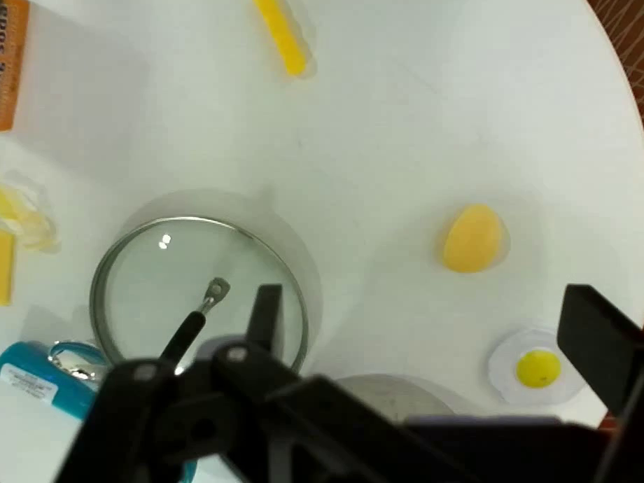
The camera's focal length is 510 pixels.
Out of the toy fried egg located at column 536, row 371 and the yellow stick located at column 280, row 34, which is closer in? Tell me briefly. The yellow stick is closer to the camera.
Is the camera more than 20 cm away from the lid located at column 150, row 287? yep
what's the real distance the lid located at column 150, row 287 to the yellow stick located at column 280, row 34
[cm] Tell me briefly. It's about 21.0 cm.
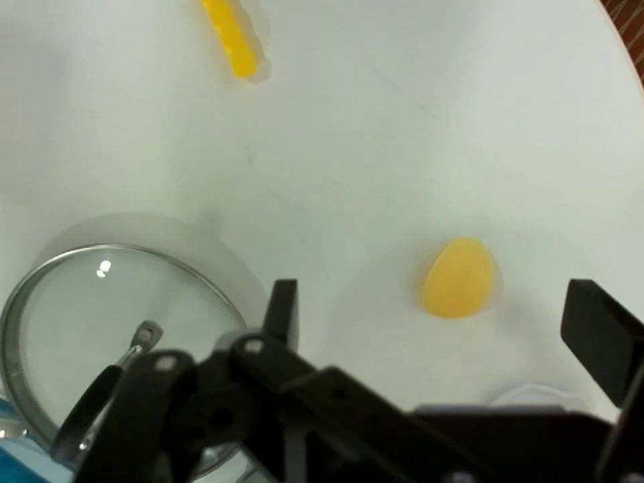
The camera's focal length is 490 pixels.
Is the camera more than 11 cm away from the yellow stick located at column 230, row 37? yep
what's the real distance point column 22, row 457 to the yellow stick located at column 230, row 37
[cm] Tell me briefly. It's about 31.3 cm.
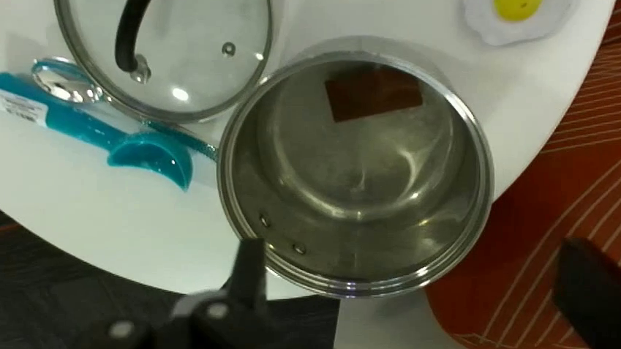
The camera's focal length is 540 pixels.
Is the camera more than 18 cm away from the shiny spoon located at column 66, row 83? yep
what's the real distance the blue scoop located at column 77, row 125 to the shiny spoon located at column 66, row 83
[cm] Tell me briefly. It's about 3.5 cm.
